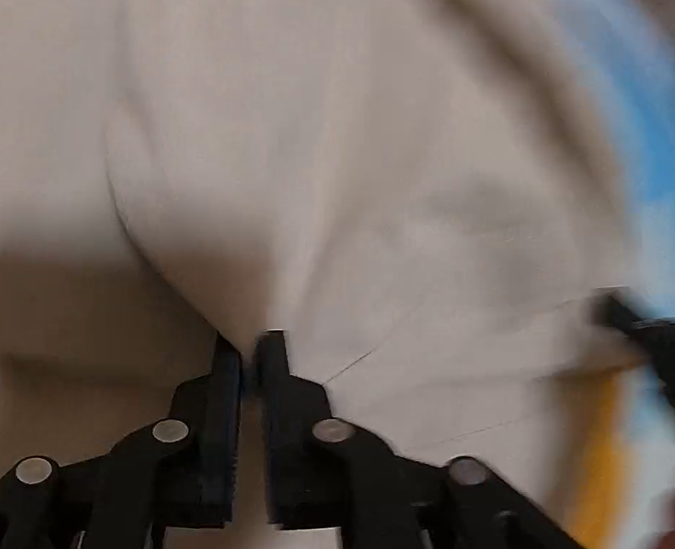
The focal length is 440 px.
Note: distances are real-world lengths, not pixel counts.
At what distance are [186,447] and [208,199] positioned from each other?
0.089m

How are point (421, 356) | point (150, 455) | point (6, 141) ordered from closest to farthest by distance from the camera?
point (150, 455), point (6, 141), point (421, 356)

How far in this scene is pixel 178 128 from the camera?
13.9 centimetres

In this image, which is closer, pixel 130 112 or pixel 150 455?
pixel 150 455

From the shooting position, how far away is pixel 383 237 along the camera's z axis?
0.178 metres

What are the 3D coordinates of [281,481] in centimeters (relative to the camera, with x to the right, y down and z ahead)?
(-0.9, 3.9, 7.6)

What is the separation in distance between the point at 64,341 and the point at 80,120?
0.262ft

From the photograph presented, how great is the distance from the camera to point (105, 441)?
134 millimetres

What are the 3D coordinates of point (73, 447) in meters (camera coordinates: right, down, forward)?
(-0.090, 0.065, 0.128)

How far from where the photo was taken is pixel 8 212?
4.62 inches

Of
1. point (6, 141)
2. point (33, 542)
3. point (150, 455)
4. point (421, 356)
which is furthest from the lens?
point (421, 356)

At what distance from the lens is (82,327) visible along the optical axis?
0.131m

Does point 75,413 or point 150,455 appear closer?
point 150,455

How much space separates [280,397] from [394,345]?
89mm

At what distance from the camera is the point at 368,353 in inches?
6.82

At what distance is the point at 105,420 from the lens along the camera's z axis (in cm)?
13.5

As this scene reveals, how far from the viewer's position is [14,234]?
0.389 feet

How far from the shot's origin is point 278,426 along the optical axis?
8.9 cm

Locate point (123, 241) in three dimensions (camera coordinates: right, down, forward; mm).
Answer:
(-74, -11, 140)

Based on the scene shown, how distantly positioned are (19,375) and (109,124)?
0.318 ft

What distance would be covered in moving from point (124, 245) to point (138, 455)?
9.1 cm

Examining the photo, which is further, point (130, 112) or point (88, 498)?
point (130, 112)

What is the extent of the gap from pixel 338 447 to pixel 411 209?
125mm
